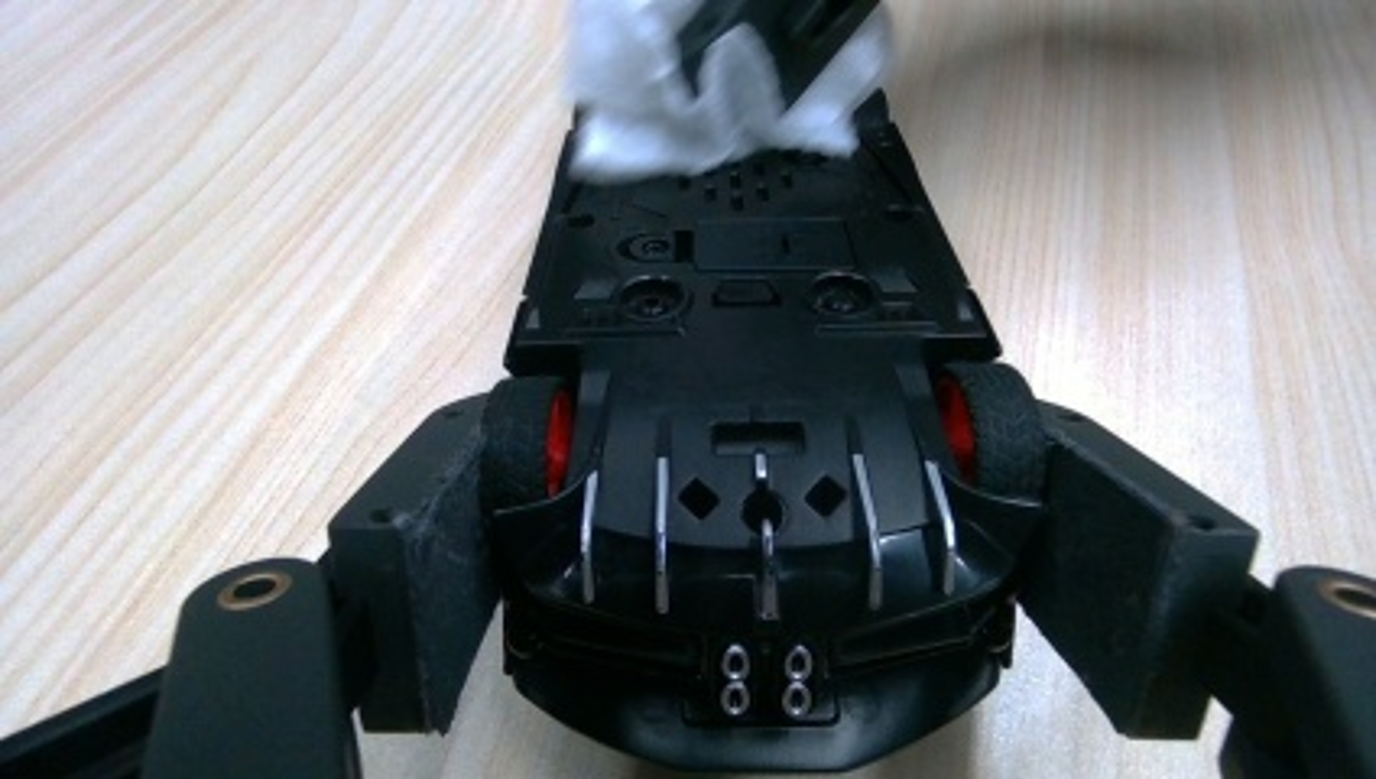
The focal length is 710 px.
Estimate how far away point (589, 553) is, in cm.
6.8
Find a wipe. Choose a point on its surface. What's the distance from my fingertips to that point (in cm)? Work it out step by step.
Where the fingertips would meet: at (748, 436), depth ≈ 11.4 cm
Wipe: at (660, 128), depth ≈ 11.0 cm
Ahead = object depth - fingertip depth = 11.0 - 11.4 = -0.4 cm
Right of the fingertips ≈ -1.4 cm
Down from the fingertips ≈ -4.8 cm
Total distance = √(ahead² + right² + down²) = √((-0.4)² + (-1.4)² + (-4.8)²) = 5.0 cm
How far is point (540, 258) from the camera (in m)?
0.098
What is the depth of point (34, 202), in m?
0.182
